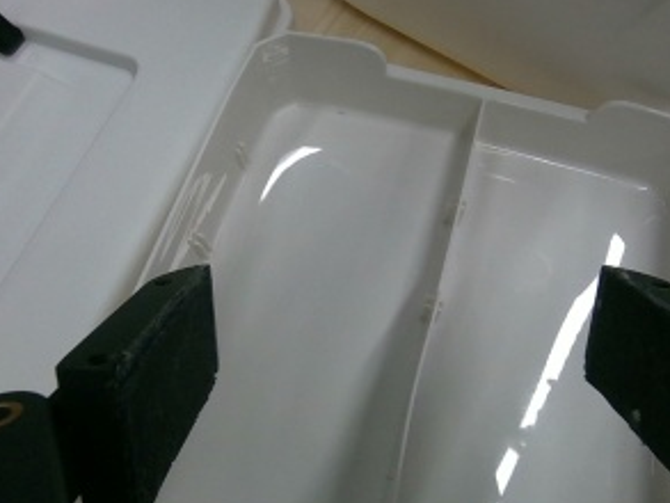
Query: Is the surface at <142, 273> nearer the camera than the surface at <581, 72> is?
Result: Yep
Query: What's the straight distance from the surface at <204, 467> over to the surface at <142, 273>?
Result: 6.4 cm
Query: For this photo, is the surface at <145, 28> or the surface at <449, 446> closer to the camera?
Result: The surface at <449, 446>
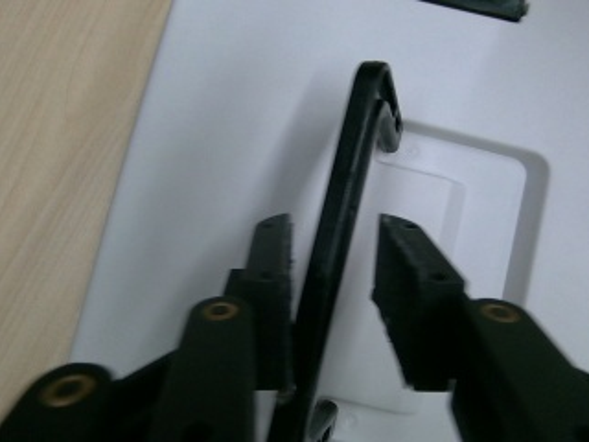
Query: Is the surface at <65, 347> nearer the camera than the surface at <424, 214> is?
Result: Nope
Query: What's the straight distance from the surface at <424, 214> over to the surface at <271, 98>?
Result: 6.6 cm
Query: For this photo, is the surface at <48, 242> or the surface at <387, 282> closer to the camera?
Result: The surface at <387, 282>
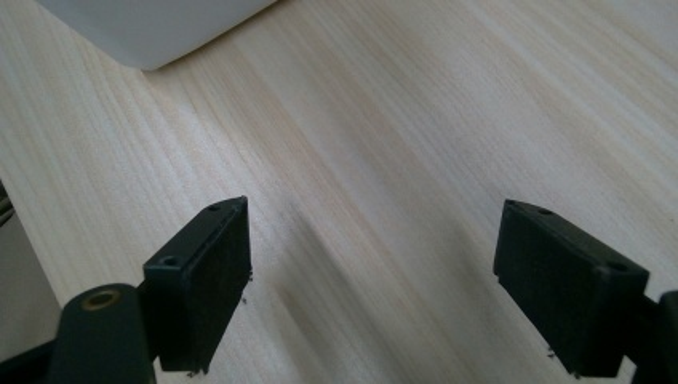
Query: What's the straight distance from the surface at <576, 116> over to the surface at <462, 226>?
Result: 5.8 cm
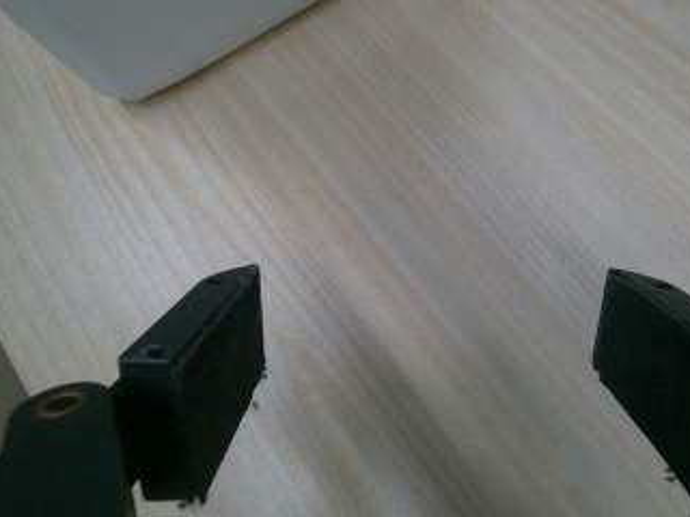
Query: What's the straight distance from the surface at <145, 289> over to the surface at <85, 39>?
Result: 7.1 cm
